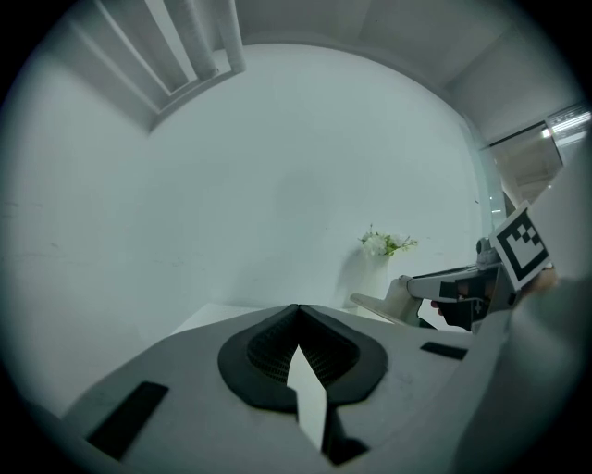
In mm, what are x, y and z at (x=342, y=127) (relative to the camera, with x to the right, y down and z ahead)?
(218, -518, 548)

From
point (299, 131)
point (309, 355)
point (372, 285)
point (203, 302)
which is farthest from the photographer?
point (299, 131)

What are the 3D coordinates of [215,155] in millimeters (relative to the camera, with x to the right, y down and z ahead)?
(-350, -346, 505)

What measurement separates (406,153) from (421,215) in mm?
345

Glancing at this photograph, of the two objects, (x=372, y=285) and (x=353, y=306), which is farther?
(x=353, y=306)

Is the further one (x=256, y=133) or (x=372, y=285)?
(x=256, y=133)

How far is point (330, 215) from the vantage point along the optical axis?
0.528 meters

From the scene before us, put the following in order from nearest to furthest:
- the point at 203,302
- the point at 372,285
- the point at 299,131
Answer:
the point at 372,285 → the point at 203,302 → the point at 299,131

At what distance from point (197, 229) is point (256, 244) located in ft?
0.844

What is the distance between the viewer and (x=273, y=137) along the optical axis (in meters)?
0.523

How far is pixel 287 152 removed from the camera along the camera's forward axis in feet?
1.723

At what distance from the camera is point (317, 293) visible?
514 mm

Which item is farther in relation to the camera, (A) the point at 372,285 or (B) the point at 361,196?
(B) the point at 361,196

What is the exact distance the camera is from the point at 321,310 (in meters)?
0.097

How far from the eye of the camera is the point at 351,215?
0.534m

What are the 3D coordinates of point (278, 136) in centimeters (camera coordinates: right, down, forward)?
(-7.8, -43.0, 52.5)

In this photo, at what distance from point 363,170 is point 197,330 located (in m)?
0.689

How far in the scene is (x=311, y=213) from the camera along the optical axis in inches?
20.60

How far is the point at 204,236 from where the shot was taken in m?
0.492

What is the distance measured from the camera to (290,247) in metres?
0.514

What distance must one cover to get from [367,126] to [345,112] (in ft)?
0.440

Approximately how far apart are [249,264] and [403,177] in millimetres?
814

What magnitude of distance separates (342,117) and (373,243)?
2.080ft
